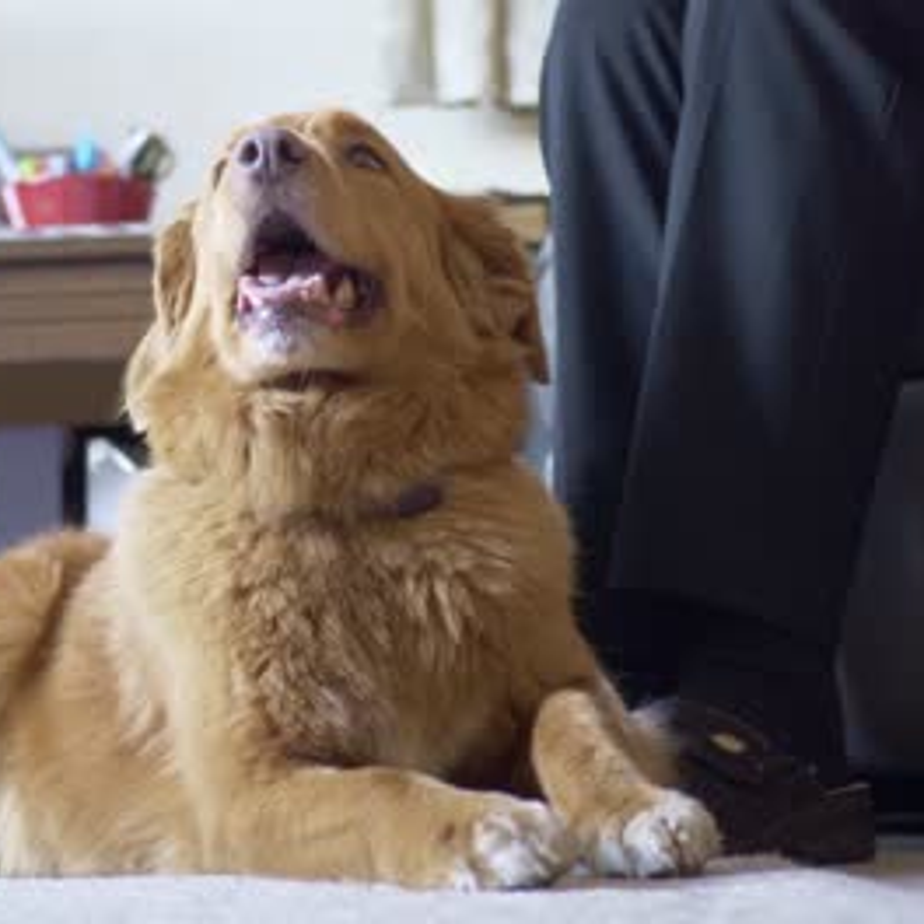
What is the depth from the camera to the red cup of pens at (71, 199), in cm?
300.4
